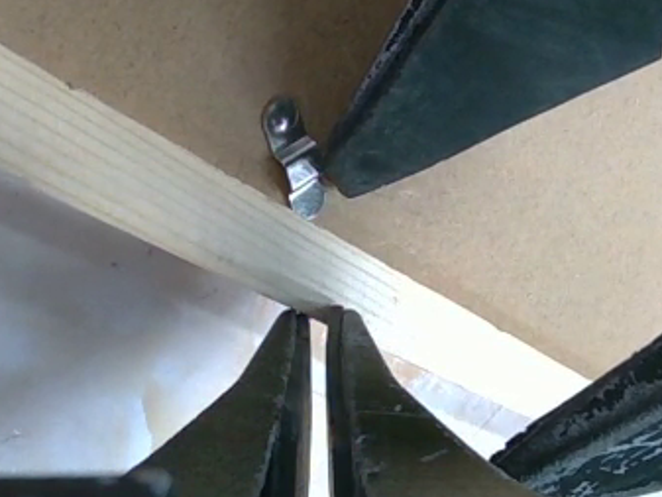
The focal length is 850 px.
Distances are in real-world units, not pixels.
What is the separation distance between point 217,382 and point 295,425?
0.070 m

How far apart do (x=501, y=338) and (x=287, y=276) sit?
0.204 ft

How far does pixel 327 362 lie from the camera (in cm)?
13.0

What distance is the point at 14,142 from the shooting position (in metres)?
0.107

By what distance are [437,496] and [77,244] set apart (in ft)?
0.271

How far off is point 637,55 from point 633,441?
0.075 m

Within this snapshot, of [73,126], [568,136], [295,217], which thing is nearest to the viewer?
[73,126]

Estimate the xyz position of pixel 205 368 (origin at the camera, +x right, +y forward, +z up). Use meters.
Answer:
(-0.024, 0.161, -0.023)

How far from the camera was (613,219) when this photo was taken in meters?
0.216

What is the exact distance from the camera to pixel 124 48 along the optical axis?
0.124 metres

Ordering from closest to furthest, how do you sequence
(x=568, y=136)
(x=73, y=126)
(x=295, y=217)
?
1. (x=73, y=126)
2. (x=295, y=217)
3. (x=568, y=136)

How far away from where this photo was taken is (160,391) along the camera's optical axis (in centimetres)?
15.7

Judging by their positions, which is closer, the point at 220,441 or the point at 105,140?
the point at 220,441

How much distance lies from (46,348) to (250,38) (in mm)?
61

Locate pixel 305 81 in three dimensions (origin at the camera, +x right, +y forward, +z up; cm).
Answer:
(-0.4, 14.5, 2.9)

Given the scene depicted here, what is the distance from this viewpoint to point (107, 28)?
0.121m

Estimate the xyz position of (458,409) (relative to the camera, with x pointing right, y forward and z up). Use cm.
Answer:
(2.9, 19.7, -3.7)

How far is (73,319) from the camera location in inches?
5.57

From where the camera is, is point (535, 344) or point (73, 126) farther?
point (535, 344)

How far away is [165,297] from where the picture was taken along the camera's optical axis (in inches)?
5.97

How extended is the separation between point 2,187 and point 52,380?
35 mm

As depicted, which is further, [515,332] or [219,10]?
[515,332]

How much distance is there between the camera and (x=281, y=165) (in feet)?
0.481
